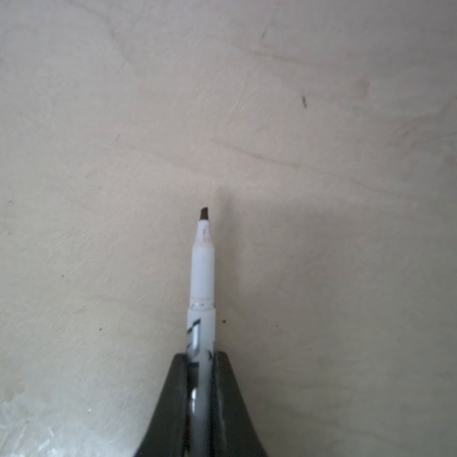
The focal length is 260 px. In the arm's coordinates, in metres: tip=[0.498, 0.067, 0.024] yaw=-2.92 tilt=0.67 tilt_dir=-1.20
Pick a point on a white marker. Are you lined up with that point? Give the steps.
White marker: pixel (202, 277)
Where the gripper would land, going straight down: (196, 372)
Gap right in the image ≈ 0.003 m
Gap up in the image ≈ 0.032 m
Image right, in the arm's axes = (cos(yaw), sin(yaw)) = (cos(-2.92), sin(-2.92)) = (-0.976, -0.220)
Image up, in the arm's axes = (-sin(yaw), cos(yaw)) = (0.220, -0.976)
Move = gap right * image right + gap up * image up = 0.003 * (-0.976, -0.220) + 0.032 * (0.220, -0.976) = (0.004, -0.032) m
Goal = tip + move = (0.498, 0.067) + (0.004, -0.032) = (0.502, 0.035) m
Distance to move = sqrt(0.004^2 + (-0.032)^2) = 0.032 m
Lined up (within 0.02 m)? 0.032 >= 0.02, so no
